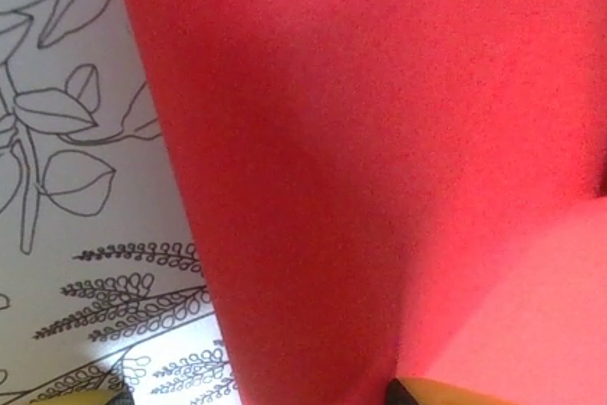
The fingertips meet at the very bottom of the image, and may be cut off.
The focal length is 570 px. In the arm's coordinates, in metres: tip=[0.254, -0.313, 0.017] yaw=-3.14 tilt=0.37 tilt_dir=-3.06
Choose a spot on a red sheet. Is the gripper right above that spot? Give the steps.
Red sheet: at (401, 45)
Spot straight below the gripper: (249, 395)
Gap right in the picture ≈ 0.023 m
Gap up in the picture ≈ 0.057 m
Picture right, in the arm's axes = (cos(yaw), sin(yaw)) = (cos(-3.14), sin(-3.14)) = (-1.000, -0.002)
Picture up, in the arm's axes = (-sin(yaw), cos(yaw)) = (0.002, -1.000)
Move = gap right · picture right + gap up · picture up = 0.023 · (-1.000, -0.002) + 0.057 · (0.002, -1.000) = (-0.023, -0.057) m
Target = tip + move = (0.254, -0.313) + (-0.023, -0.057) = (0.231, -0.370) m
Length of the move = √((-0.023)² + (-0.057)²) = 0.061 m
Lined up (within 0.02 m)? 0.061 ≥ 0.02, so no
